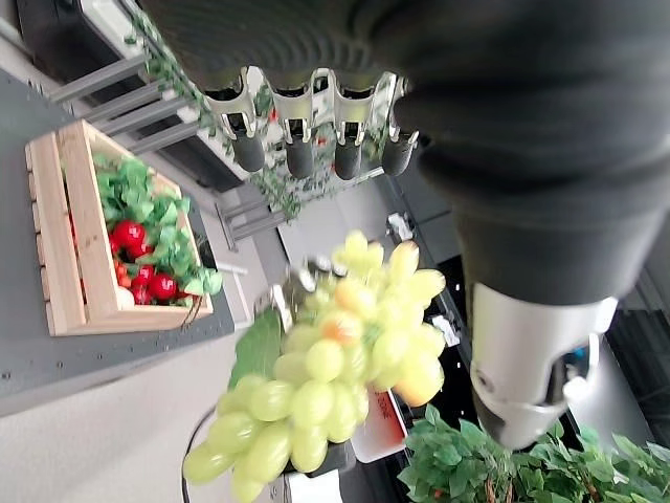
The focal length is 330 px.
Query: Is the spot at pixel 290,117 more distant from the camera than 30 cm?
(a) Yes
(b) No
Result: (b) No
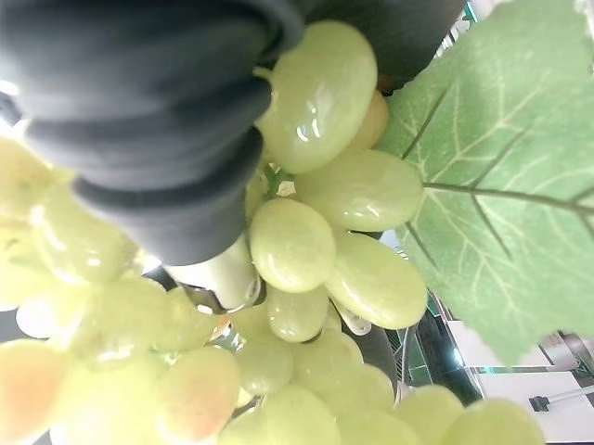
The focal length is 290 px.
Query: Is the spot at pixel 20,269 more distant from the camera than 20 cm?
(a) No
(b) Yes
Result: (a) No
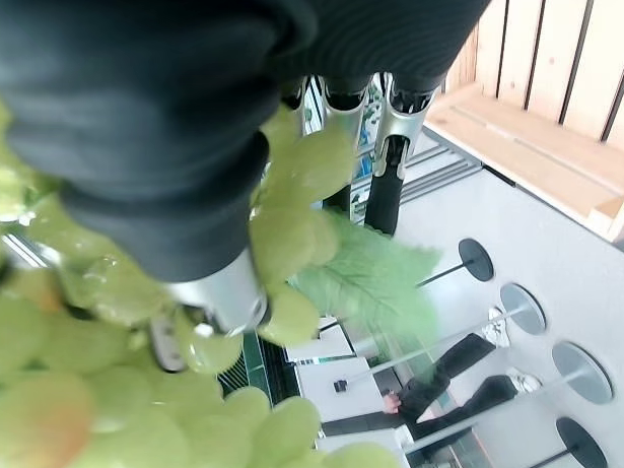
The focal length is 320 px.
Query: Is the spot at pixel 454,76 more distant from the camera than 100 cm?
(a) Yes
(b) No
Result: (b) No
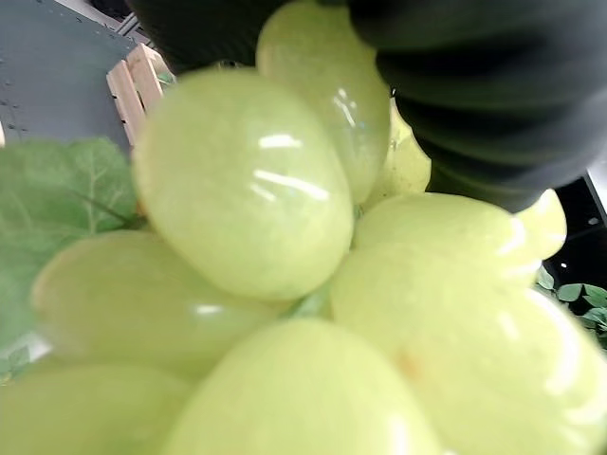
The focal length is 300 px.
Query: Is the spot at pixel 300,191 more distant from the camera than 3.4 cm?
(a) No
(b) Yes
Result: (b) Yes
